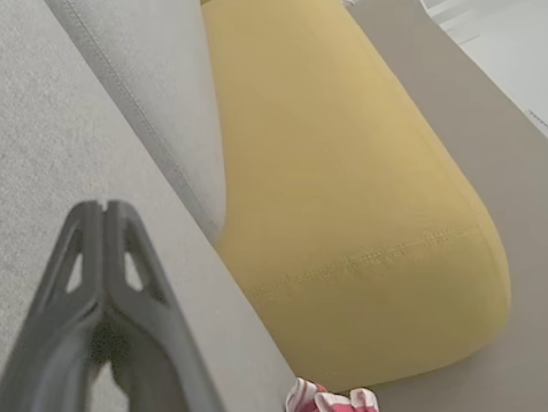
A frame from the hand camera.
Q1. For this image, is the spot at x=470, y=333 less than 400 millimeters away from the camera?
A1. no

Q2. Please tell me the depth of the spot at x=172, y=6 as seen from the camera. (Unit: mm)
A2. Roughly 933 millimeters from the viewpoint.

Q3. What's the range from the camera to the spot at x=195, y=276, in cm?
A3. Depth: 46.4 centimeters.

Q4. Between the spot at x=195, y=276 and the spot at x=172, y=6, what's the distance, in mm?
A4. About 623 millimeters apart.

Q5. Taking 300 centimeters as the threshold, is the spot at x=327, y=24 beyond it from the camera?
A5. no

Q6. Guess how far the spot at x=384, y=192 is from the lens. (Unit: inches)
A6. The spot at x=384, y=192 sits about 34.7 inches away.

